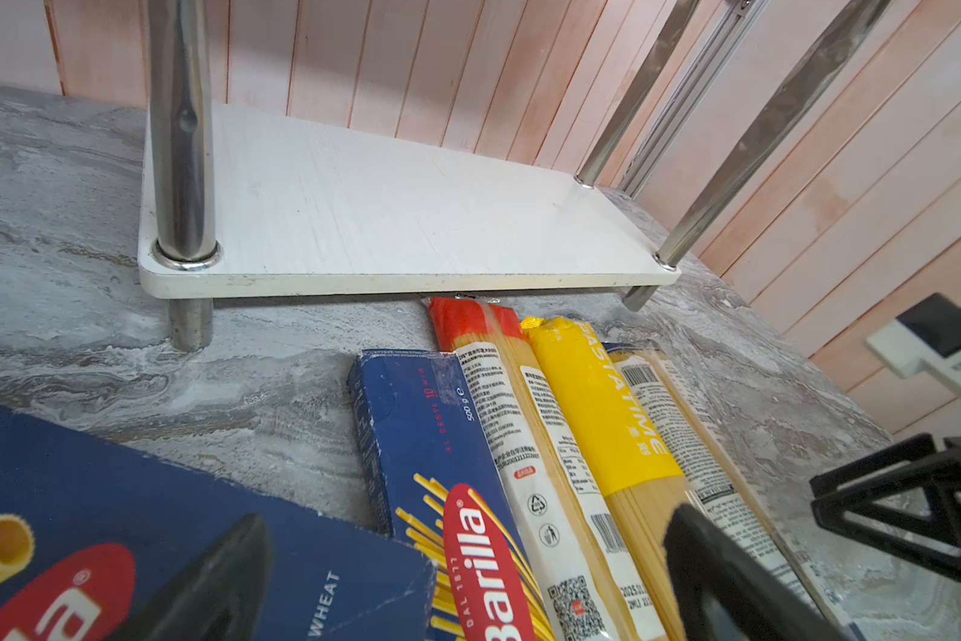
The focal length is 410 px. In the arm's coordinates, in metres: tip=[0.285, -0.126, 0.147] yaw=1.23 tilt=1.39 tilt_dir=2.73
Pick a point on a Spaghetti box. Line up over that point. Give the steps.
Spaghetti box: pixel (432, 427)
Going straight down, the gripper lands at: (392, 629)
Gap right in the picture ≈ 0.017 m
Gap up in the picture ≈ 0.096 m
Picture right, in the arm's axes = (cos(yaw), sin(yaw)) = (cos(1.23), sin(1.23)) = (0.334, 0.942)
Picture up, in the arm's axes = (-sin(yaw), cos(yaw)) = (-0.942, 0.334)
Move = gap right · picture right + gap up · picture up = 0.017 · (0.334, 0.942) + 0.096 · (-0.942, 0.334) = (-0.085, 0.048) m
New position = tip + move = (0.285, -0.126) + (-0.085, 0.048) = (0.200, -0.078) m
Length of the move = √((-0.085)² + 0.048²) = 0.098 m
Lined up to begin with (within 0.02 m)? 0.098 ≥ 0.02, so no
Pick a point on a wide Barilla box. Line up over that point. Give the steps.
Wide Barilla box: pixel (86, 490)
Going straight down, the gripper lands at: (392, 629)
Gap right in the picture ≈ -0.103 m
Gap up in the picture ≈ 0.025 m
Picture right, in the arm's axes = (cos(yaw), sin(yaw)) = (cos(1.23), sin(1.23)) = (0.334, 0.942)
Picture up, in the arm's axes = (-sin(yaw), cos(yaw)) = (-0.942, 0.334)
Move = gap right · picture right + gap up · picture up = -0.103 · (0.334, 0.942) + 0.025 · (-0.942, 0.334) = (-0.058, -0.089) m
New position = tip + move = (0.285, -0.126) + (-0.058, -0.089) = (0.227, -0.215) m
Length of the move = √((-0.058)² + (-0.089)²) = 0.106 m
Lined up to begin with (within 0.02 m)? 0.106 ≥ 0.02, so no
